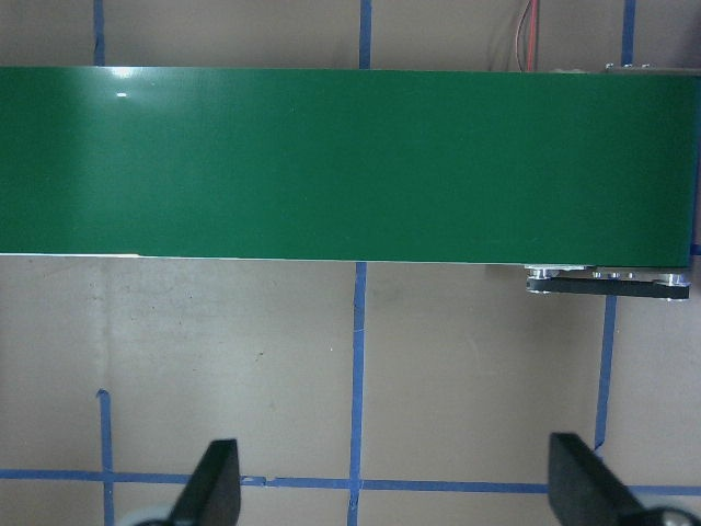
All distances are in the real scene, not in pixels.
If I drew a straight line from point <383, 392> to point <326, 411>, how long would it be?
6 cm
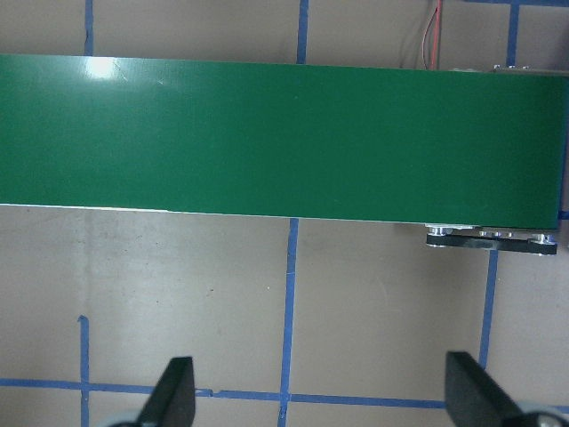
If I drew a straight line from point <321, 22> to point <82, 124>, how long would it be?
28 cm
